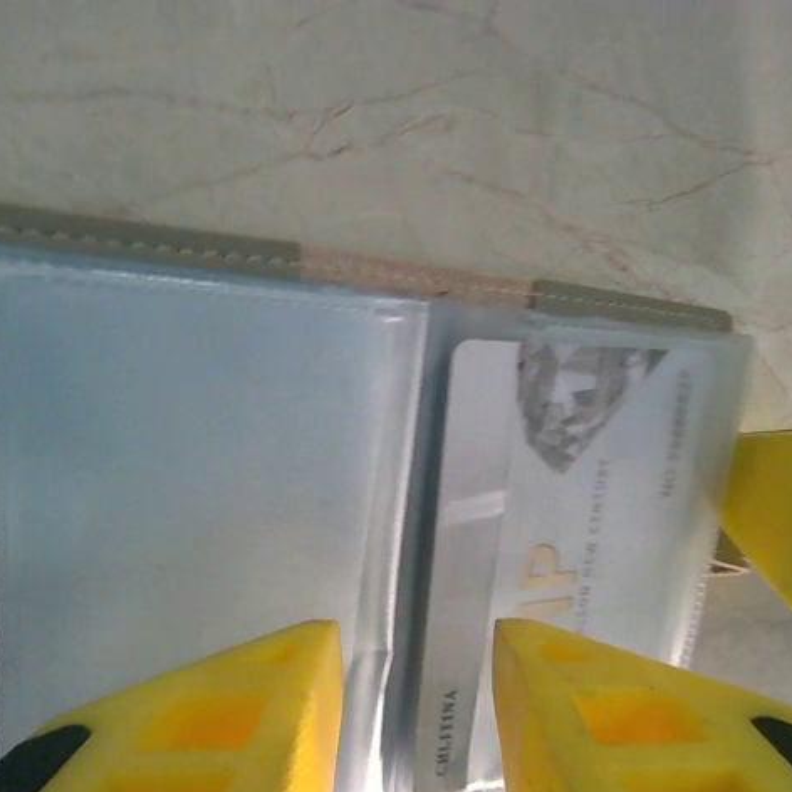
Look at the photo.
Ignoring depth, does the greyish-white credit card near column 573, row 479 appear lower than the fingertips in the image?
no
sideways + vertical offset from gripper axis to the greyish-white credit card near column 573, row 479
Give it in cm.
right: 3 cm, up: 1 cm
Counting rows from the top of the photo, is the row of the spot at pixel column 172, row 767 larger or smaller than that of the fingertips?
larger
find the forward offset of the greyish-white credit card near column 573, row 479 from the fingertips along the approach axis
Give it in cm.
3 cm
